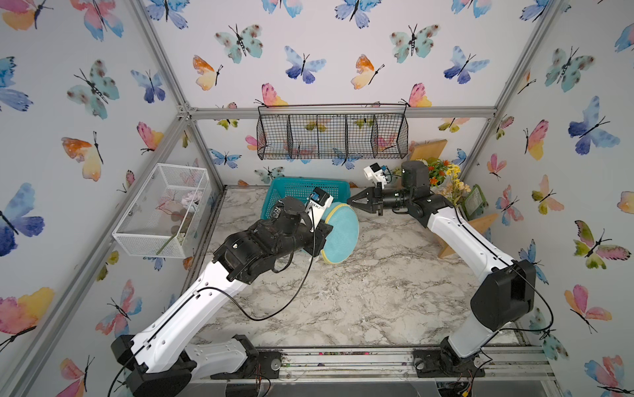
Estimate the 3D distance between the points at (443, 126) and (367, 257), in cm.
62.7
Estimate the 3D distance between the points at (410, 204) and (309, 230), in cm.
27.3
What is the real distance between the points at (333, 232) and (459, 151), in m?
0.814
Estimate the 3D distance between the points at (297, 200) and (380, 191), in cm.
27.1
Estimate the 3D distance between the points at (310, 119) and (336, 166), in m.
0.281
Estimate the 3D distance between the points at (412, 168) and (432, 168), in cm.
41.4
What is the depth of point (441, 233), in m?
0.566
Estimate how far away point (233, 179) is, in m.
1.231
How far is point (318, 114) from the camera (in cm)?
94.2
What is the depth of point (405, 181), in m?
0.651
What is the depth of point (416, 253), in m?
1.004
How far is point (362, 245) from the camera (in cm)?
102.9
